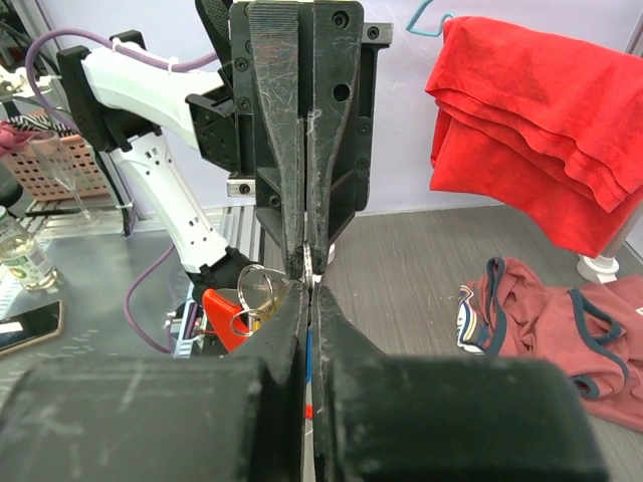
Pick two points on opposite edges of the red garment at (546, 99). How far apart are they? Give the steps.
Actual size ≈ 25.1 cm
Edges: (516, 206), (564, 38)
Size in pixels = √((564 − 516)² + (206 − 38)²) = 175 px
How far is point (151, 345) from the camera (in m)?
0.641
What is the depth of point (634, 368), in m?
0.543
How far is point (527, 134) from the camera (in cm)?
52.5
